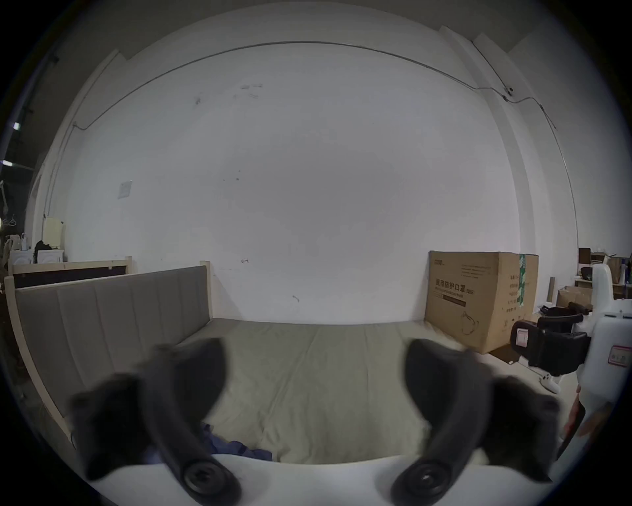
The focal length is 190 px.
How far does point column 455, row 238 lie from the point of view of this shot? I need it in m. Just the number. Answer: 1.159
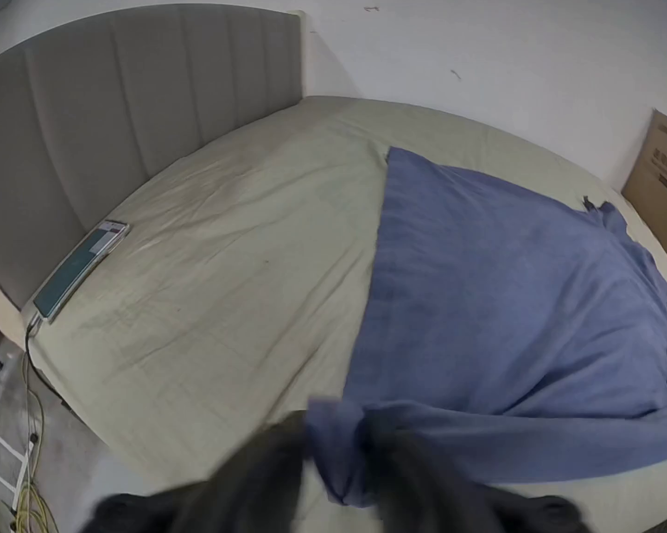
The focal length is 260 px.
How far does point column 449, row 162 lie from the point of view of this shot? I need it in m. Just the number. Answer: 0.443
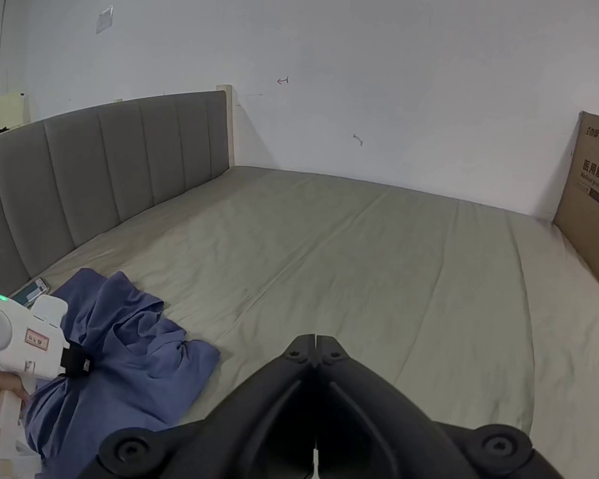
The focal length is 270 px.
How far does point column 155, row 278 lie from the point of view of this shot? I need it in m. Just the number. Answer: 0.497
